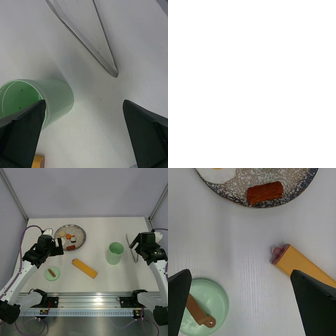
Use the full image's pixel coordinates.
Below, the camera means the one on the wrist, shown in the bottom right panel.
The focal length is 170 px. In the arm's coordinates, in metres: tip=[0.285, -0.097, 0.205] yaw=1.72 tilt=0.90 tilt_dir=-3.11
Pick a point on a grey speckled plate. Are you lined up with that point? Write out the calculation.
Grey speckled plate: at (248, 173)
Going straight down, the gripper lands at: (228, 265)
Error right in the image ≈ 0.033 m
Error up in the image ≈ 0.181 m
Image right, in the arm's axes = (cos(yaw), sin(yaw)) = (cos(1.72), sin(1.72)) = (-0.149, 0.989)
Image up, in the arm's axes = (-sin(yaw), cos(yaw)) = (-0.989, -0.149)
Move = error right * image right + error up * image up = 0.033 * (-0.149, 0.989) + 0.181 * (-0.989, -0.149) = (-0.184, 0.006) m
Goal = tip + move = (0.285, -0.097) + (-0.184, 0.006) = (0.101, -0.091) m
Length of the move = sqrt((-0.184)^2 + 0.006^2) = 0.184 m
Lined up (within 0.02 m)? 0.184 >= 0.02, so no
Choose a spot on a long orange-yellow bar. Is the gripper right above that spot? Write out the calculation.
Long orange-yellow bar: at (301, 264)
Going straight down, the gripper lands at: (228, 265)
Error right in the image ≈ 0.139 m
Error up in the image ≈ 0.003 m
Image right, in the arm's axes = (cos(yaw), sin(yaw)) = (cos(1.72), sin(1.72)) = (-0.149, 0.989)
Image up, in the arm's axes = (-sin(yaw), cos(yaw)) = (-0.989, -0.149)
Move = error right * image right + error up * image up = 0.139 * (-0.149, 0.989) + 0.003 * (-0.989, -0.149) = (-0.024, 0.137) m
Goal = tip + move = (0.285, -0.097) + (-0.024, 0.137) = (0.261, 0.040) m
Length of the move = sqrt((-0.024)^2 + 0.137^2) = 0.139 m
Lined up (within 0.02 m)? 0.139 >= 0.02, so no
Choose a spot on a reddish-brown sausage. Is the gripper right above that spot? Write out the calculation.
Reddish-brown sausage: at (264, 192)
Going straight down, the gripper lands at: (228, 265)
Error right in the image ≈ 0.062 m
Error up in the image ≈ 0.137 m
Image right, in the arm's axes = (cos(yaw), sin(yaw)) = (cos(1.72), sin(1.72)) = (-0.149, 0.989)
Image up, in the arm's axes = (-sin(yaw), cos(yaw)) = (-0.989, -0.149)
Move = error right * image right + error up * image up = 0.062 * (-0.149, 0.989) + 0.137 * (-0.989, -0.149) = (-0.145, 0.041) m
Goal = tip + move = (0.285, -0.097) + (-0.145, 0.041) = (0.140, -0.056) m
Length of the move = sqrt((-0.145)^2 + 0.041^2) = 0.151 m
Lined up (within 0.02 m)? 0.151 >= 0.02, so no
